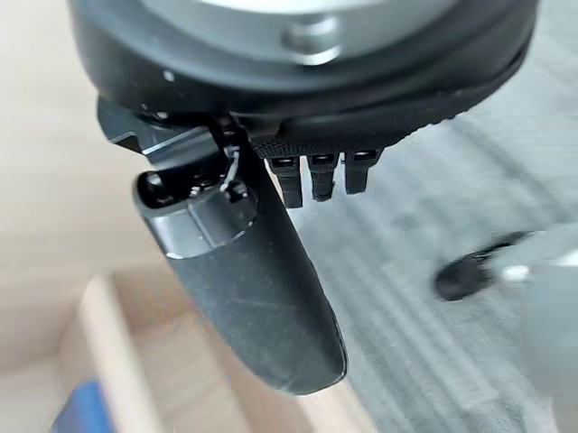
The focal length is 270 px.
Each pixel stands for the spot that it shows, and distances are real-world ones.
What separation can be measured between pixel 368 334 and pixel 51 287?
0.614 m

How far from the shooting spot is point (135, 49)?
0.143ft

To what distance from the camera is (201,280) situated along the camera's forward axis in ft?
0.212

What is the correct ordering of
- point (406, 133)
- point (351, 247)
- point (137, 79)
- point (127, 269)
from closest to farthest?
1. point (137, 79)
2. point (406, 133)
3. point (127, 269)
4. point (351, 247)

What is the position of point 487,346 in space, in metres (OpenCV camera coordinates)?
(0.377, 0.229, 0.522)

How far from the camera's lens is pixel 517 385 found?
49.9 cm

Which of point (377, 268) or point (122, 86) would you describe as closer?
point (122, 86)

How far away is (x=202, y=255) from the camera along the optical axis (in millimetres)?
61

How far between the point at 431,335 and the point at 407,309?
0.209ft

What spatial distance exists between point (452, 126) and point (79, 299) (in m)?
0.755

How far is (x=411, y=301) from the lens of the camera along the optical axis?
59.3 centimetres

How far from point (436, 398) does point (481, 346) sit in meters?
0.147

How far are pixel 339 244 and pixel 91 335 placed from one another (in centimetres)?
51.3

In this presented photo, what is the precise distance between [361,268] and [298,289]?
0.603m

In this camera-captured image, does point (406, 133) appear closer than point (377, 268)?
Yes

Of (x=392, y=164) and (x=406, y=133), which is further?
(x=392, y=164)

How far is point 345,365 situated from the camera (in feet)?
0.322

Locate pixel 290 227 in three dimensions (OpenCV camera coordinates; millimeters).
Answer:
(1, 1, 77)

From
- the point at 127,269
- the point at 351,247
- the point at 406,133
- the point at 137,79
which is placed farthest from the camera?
the point at 351,247

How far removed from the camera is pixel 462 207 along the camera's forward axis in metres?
0.538

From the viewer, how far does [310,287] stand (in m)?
0.081

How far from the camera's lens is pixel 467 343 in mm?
539

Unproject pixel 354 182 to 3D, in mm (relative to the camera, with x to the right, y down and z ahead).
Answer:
(35, -23, 145)
